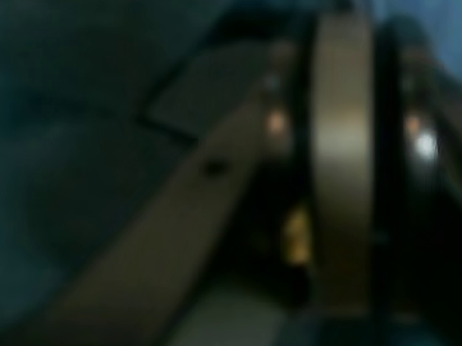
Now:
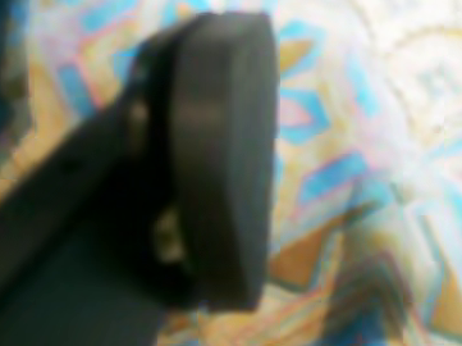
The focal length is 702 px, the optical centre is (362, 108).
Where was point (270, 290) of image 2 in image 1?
hidden
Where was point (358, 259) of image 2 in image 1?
hidden
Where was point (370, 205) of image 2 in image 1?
hidden
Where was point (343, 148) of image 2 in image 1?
hidden
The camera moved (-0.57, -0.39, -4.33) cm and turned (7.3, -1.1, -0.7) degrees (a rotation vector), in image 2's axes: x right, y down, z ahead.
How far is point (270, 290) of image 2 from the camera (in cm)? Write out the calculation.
Match in image 1: hidden, so can't triangulate
Depth by eye ~ 20.6 cm
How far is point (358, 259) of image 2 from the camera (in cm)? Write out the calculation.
Match in image 1: hidden, so can't triangulate
Depth by eye ~ 20.7 cm
